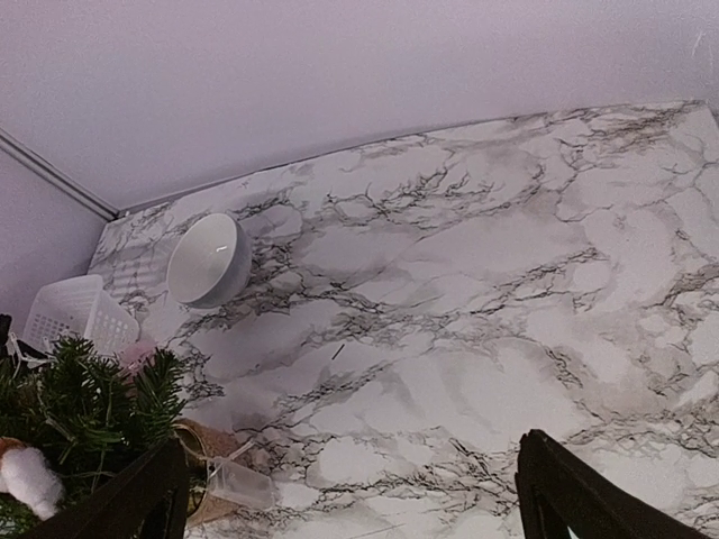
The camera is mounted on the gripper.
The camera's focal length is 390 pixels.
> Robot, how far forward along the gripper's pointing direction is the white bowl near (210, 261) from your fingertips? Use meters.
About 0.369m
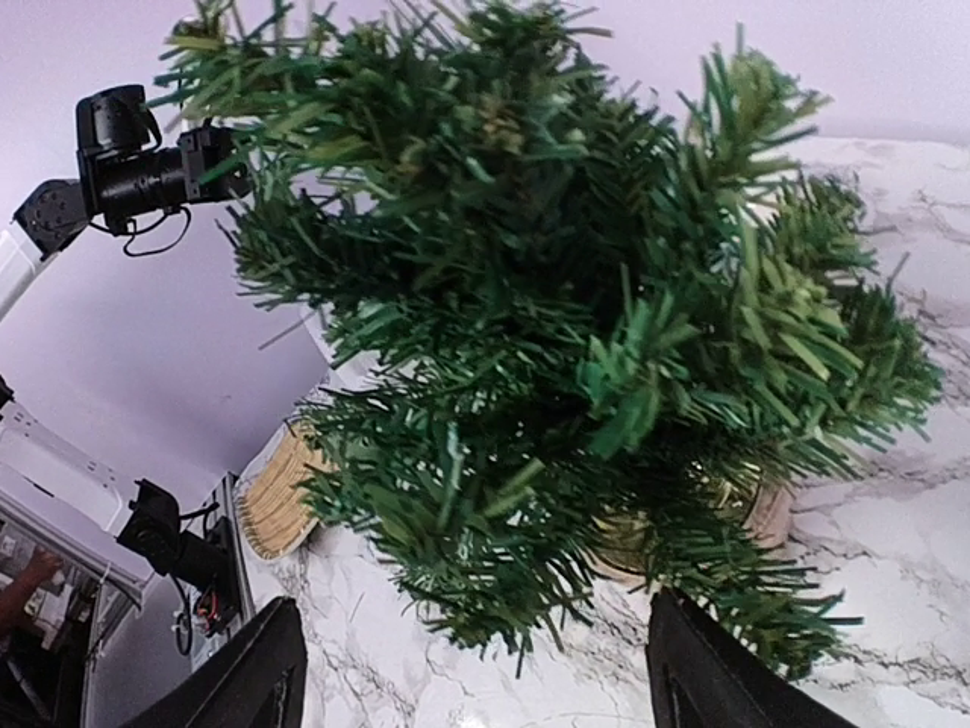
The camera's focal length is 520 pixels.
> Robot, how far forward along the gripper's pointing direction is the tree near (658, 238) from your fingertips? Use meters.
About 0.065m
